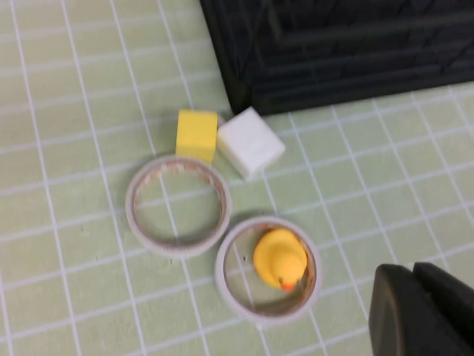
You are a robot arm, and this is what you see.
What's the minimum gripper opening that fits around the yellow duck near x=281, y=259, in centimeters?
The yellow duck near x=281, y=259: about 5.0 centimeters.

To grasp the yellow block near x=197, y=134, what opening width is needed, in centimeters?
That'd be about 3.7 centimeters.

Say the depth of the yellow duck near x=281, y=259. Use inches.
I'd say 14.9 inches.

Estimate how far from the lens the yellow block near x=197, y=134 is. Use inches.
Maybe 16.0 inches.

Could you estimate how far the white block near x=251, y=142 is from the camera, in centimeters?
About 41.9 centimeters.

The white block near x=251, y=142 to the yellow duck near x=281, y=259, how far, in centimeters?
It's about 11.3 centimeters.

